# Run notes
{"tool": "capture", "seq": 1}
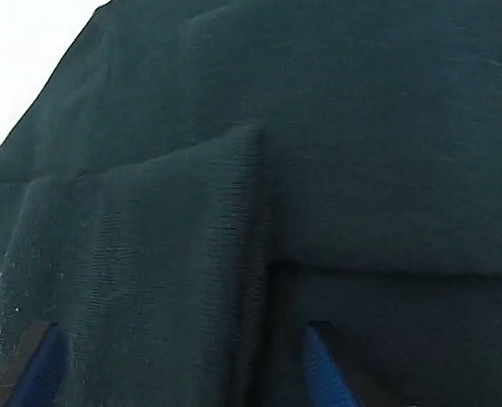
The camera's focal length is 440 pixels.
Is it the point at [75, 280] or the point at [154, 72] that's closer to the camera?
point at [75, 280]
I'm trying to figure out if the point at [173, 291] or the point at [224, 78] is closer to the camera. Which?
point at [173, 291]
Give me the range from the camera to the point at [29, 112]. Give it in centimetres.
22.0
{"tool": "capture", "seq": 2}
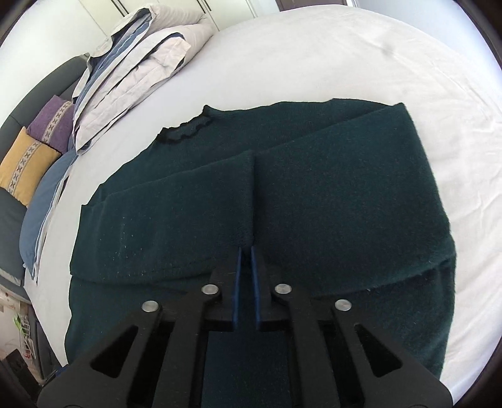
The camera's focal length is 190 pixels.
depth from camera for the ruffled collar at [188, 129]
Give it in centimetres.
25.2
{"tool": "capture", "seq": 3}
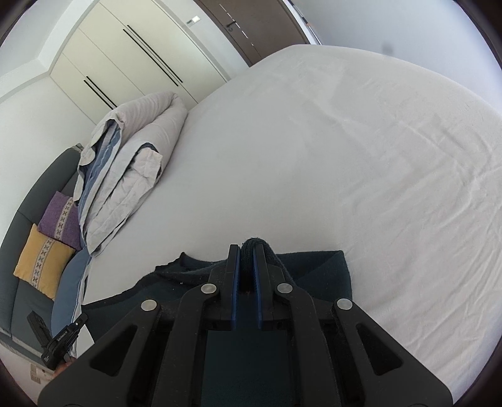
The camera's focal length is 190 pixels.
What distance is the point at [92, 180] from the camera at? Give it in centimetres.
62.5
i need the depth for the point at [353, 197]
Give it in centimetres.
20.4
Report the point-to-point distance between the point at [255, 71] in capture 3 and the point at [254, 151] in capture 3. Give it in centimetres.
75.2
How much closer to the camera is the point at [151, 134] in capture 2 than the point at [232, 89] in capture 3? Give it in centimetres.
50.3
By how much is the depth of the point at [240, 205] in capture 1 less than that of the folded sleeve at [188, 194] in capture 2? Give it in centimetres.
5.7
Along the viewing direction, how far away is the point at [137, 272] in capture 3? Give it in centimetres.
40.4
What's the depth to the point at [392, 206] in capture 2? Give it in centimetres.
9.7
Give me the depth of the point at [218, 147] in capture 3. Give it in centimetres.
50.9
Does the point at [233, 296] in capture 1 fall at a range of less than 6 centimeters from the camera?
no
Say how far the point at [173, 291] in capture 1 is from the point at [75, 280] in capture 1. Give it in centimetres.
4.4
